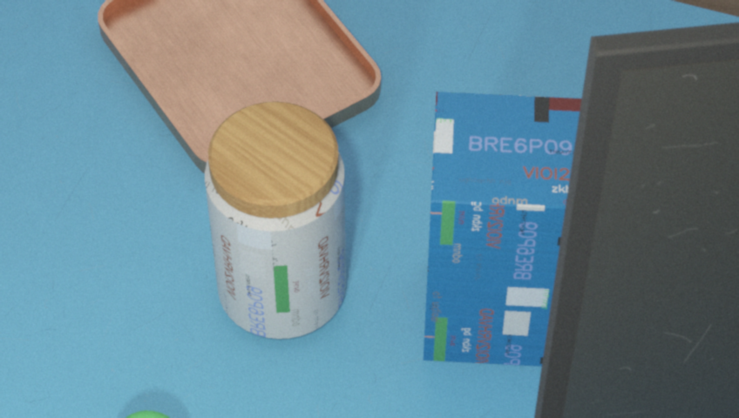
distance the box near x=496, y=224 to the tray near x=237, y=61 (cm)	28.6
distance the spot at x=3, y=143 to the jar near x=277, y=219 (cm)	24.4
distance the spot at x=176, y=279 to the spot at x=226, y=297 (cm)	4.8
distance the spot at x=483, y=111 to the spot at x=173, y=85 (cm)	26.5
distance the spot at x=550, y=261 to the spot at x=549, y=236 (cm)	2.2
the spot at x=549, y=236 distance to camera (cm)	93.1
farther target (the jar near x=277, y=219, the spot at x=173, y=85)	spot at x=173, y=85
